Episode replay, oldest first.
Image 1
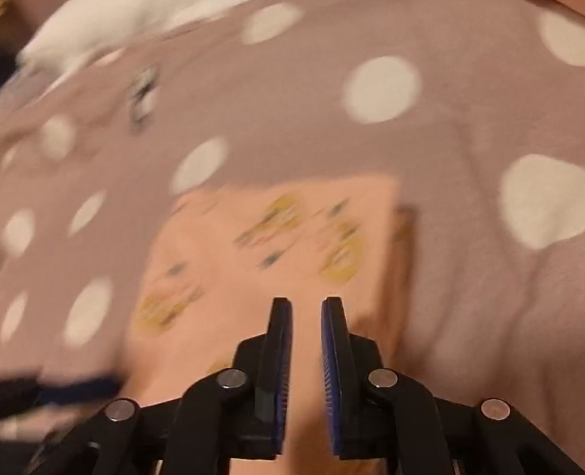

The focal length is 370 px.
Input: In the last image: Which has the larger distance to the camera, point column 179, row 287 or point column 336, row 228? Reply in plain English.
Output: Of point column 179, row 287 and point column 336, row 228, the camera is farther from point column 179, row 287.
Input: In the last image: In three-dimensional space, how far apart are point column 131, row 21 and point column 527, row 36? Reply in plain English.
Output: A string stretched from point column 131, row 21 to point column 527, row 36 would measure 584 mm.
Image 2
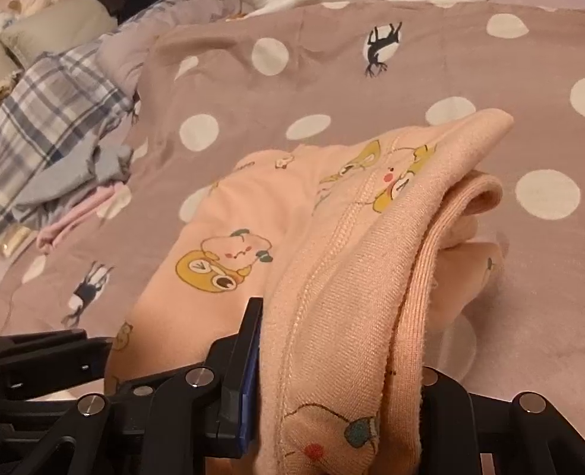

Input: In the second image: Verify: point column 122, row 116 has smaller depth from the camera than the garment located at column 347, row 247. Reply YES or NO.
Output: NO.
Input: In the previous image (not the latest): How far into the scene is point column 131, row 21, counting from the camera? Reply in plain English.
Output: Point column 131, row 21 appears at a camera distance of 502 mm.
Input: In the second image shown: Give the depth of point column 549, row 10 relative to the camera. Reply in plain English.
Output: In camera coordinates, point column 549, row 10 has a depth of 397 mm.
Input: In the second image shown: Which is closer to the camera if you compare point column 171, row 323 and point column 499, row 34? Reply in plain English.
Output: In the depth comparison of point column 171, row 323 and point column 499, row 34, the closer one is point column 171, row 323.
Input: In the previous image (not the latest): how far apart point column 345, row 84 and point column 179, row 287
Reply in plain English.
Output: The actual distance between point column 345, row 84 and point column 179, row 287 is close to 226 mm.
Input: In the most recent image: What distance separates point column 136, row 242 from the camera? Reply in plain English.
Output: Judging by eye, point column 136, row 242 is 444 mm from the camera.
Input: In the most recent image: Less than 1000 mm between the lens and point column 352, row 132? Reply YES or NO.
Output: YES.
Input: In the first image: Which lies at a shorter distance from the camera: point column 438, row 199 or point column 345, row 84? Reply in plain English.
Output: Between point column 438, row 199 and point column 345, row 84, the one closer to the camera is point column 438, row 199.
